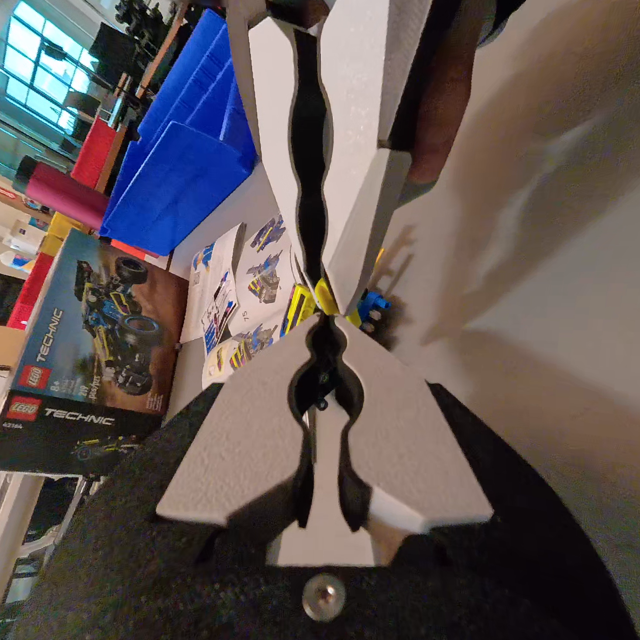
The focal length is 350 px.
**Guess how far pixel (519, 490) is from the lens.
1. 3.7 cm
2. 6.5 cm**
2

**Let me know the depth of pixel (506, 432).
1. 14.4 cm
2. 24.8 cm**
1

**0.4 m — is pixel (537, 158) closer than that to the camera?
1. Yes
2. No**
1

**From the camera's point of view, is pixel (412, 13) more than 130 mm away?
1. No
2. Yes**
1

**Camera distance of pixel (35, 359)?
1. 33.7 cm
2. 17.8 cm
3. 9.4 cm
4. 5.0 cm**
1

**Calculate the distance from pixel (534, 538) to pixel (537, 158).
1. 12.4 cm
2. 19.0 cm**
2

